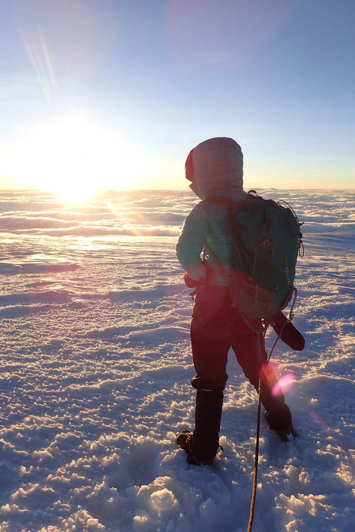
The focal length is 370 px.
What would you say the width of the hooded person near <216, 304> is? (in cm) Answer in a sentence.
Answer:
The breadth of the hooded person near <216, 304> is about 46.9 cm.
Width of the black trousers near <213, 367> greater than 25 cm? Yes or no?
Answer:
yes
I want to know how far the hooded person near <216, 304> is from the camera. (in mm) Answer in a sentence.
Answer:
The hooded person near <216, 304> appears at a camera distance of 1932 mm.
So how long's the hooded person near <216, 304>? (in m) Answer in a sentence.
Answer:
At full length, the hooded person near <216, 304> measures close to 1.708 m.
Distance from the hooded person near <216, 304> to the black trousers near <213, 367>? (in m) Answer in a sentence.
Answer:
The actual distance between the black trousers near <213, 367> and the hooded person near <216, 304> is close to 0.331 m.
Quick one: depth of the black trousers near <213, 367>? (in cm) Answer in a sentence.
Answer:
From the lens, the black trousers near <213, 367> is about 192.5 cm away.
